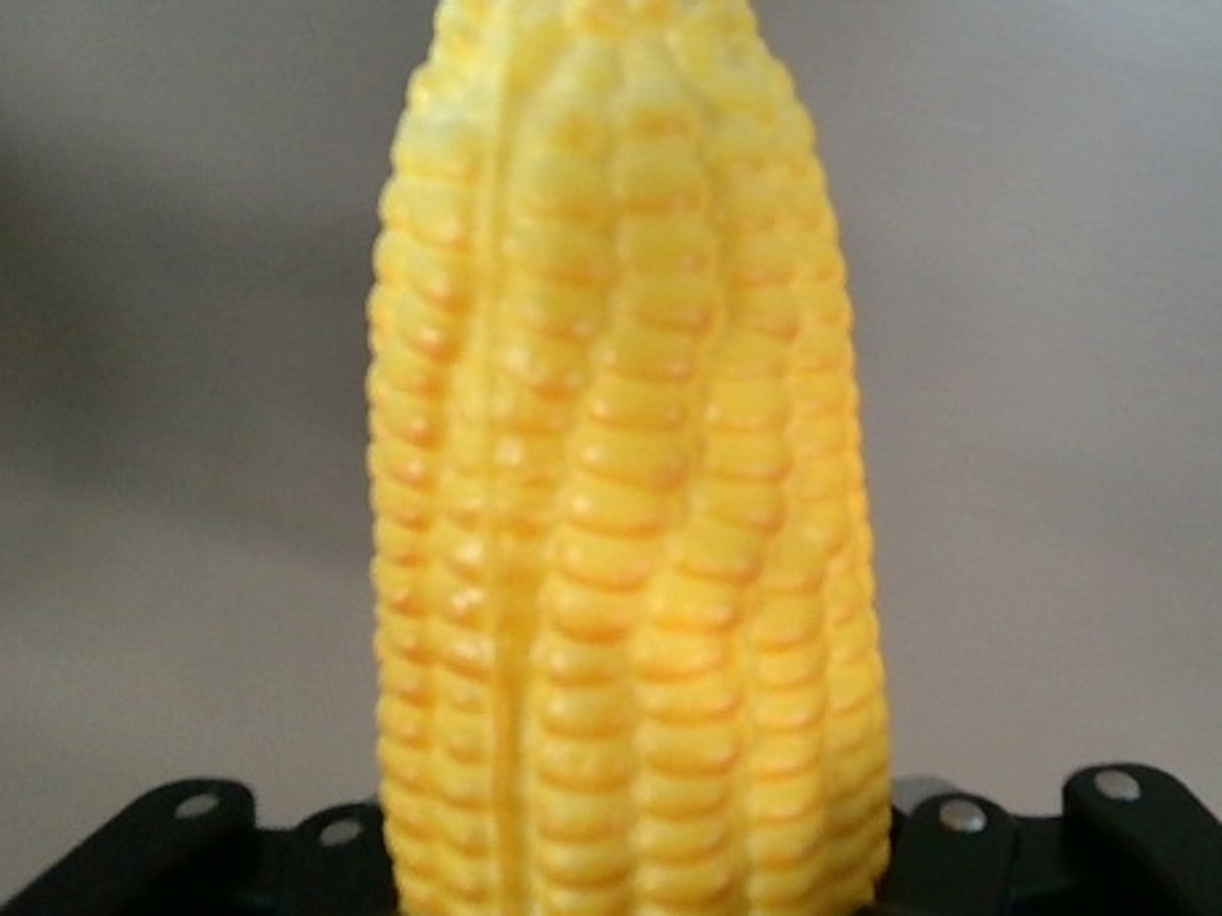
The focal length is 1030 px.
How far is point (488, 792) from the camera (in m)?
0.088
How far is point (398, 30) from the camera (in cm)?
26.9
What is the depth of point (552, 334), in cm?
8.3
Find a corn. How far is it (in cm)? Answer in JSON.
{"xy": [640, 762], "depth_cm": 8.8}
